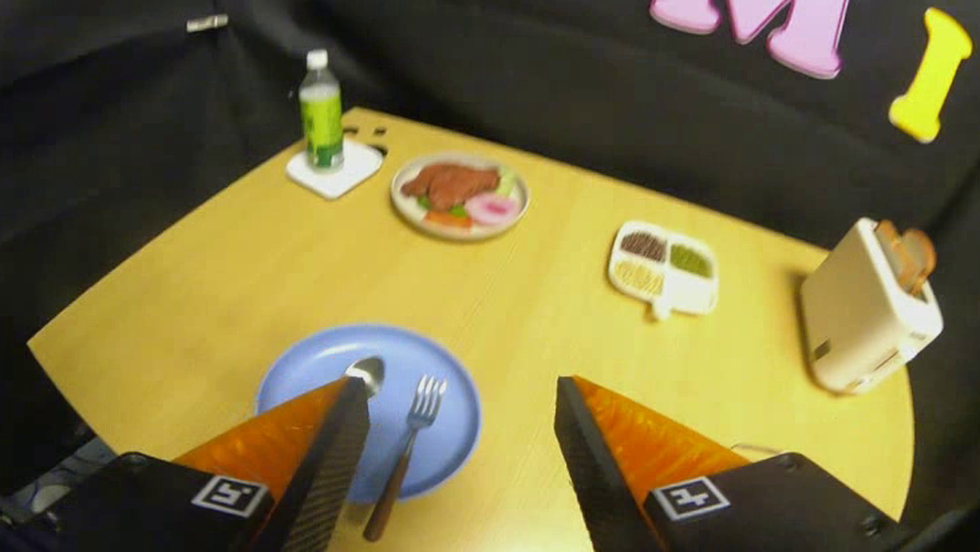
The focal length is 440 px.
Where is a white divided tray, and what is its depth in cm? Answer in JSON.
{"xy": [656, 280], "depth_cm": 53.7}
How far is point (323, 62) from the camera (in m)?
0.571
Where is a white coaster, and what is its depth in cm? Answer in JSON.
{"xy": [330, 182], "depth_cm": 66.2}
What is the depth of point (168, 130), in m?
0.818
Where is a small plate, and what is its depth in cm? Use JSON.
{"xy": [447, 223], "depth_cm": 59.6}
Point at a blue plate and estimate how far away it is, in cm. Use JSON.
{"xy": [317, 361], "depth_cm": 38.8}
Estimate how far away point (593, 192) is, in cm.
74.0
